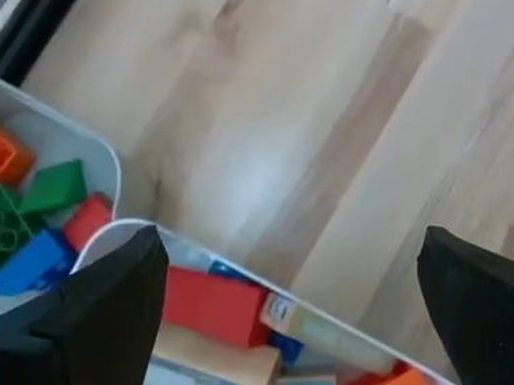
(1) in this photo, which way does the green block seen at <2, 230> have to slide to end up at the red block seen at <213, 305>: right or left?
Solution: Right.
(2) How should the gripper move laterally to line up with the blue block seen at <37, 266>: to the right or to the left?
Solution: Left.
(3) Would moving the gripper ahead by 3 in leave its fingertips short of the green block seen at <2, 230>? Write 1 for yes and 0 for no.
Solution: 1
